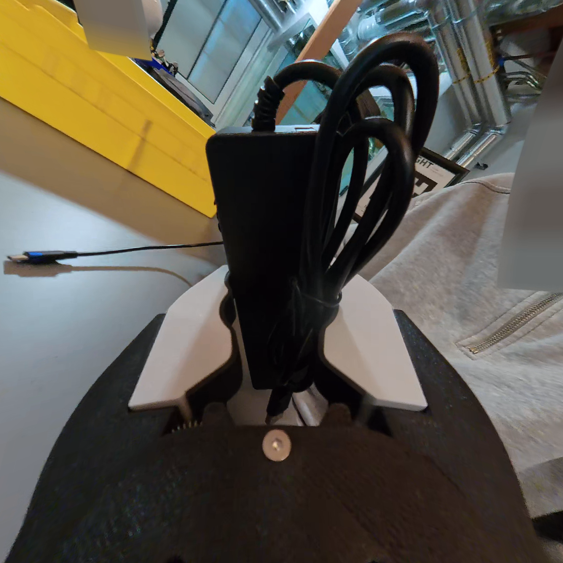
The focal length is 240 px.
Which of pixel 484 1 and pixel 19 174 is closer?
pixel 19 174

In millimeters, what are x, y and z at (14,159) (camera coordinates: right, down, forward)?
(-232, -106, 208)

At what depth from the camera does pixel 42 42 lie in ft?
0.782

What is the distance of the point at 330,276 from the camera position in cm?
8.0

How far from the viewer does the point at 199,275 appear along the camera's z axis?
268mm

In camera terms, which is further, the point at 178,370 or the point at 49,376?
the point at 49,376

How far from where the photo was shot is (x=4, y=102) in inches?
10.22

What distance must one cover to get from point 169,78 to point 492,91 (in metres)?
2.775

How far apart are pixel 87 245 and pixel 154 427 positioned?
0.199 m

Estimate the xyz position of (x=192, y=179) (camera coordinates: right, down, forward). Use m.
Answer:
(-0.133, -0.154, 0.360)

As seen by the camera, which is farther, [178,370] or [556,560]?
[556,560]

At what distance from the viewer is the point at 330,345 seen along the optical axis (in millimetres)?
78

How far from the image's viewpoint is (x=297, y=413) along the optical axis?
0.223 meters

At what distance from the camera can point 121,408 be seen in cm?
6.0

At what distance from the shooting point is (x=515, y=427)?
0.638 feet

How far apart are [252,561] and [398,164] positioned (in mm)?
83

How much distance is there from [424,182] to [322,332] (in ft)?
2.974
